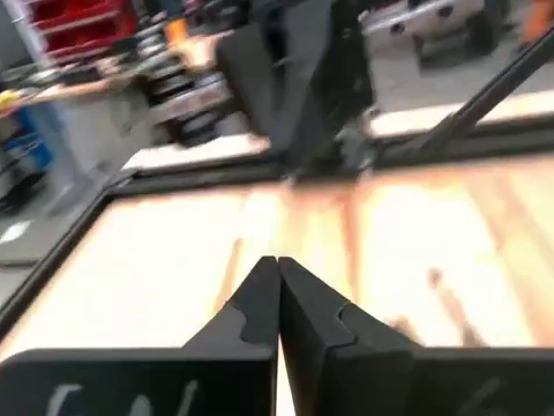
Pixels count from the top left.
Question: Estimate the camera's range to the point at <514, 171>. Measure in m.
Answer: 0.477 meters

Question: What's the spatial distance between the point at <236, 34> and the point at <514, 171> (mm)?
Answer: 428 millimeters

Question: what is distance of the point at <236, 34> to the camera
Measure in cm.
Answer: 17.9 centimeters

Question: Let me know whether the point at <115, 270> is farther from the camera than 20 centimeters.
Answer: yes

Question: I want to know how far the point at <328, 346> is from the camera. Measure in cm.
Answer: 6.0 centimeters

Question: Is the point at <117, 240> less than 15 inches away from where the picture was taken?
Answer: no

